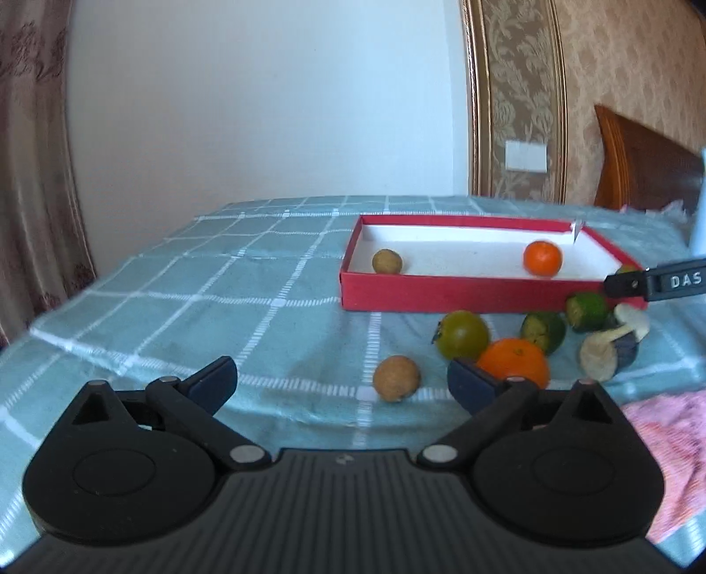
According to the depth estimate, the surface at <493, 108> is 0.80 metres from the camera.
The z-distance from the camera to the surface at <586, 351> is 0.17 metres.
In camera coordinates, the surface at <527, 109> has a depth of 0.81 metres.
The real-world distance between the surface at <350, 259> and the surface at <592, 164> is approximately 1.25 metres.
